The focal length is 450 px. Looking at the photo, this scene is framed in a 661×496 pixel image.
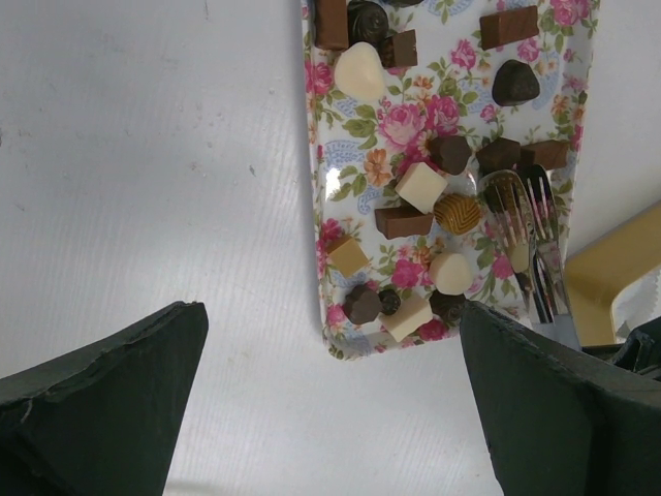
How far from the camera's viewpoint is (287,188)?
11.52 inches

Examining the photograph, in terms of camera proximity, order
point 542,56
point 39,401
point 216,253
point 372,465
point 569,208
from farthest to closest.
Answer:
1. point 372,465
2. point 569,208
3. point 542,56
4. point 216,253
5. point 39,401

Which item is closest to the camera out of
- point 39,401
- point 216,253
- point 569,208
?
point 39,401

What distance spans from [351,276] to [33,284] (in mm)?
199

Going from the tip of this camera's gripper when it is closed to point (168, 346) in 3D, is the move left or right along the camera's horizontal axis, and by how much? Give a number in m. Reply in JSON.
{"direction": "left", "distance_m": 0.043}

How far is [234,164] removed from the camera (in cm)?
27.8

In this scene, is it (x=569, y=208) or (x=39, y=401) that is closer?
(x=39, y=401)

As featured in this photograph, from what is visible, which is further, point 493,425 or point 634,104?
point 634,104

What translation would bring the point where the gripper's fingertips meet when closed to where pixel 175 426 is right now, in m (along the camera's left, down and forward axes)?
(0.044, 0.031, -0.023)

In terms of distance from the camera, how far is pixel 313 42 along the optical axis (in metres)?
0.267

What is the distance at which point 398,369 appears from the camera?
0.366 meters

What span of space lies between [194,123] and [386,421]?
28.0cm

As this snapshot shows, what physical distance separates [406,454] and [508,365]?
1.090ft

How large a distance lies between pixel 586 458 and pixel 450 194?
10.58 inches

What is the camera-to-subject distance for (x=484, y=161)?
1.061 ft

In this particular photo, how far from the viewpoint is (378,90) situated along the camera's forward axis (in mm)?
273

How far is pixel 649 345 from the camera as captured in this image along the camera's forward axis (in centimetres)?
20.8

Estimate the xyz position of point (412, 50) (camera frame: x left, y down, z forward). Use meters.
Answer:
(-0.049, -0.119, 0.270)

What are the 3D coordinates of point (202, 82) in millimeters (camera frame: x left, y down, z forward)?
(73, -95, 258)

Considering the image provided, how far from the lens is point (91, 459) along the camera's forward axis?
83 mm

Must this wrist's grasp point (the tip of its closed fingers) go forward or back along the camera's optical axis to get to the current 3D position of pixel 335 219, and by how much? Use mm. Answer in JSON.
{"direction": "forward", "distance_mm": 158}

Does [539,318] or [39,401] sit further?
[539,318]

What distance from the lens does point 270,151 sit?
282 millimetres

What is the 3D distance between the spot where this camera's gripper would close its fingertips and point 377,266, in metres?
0.181

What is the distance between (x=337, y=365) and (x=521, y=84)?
24.2 centimetres

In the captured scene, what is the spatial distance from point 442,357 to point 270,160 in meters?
0.219

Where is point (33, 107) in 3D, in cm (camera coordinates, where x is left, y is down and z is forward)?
(15.7, -7.4, 23.6)
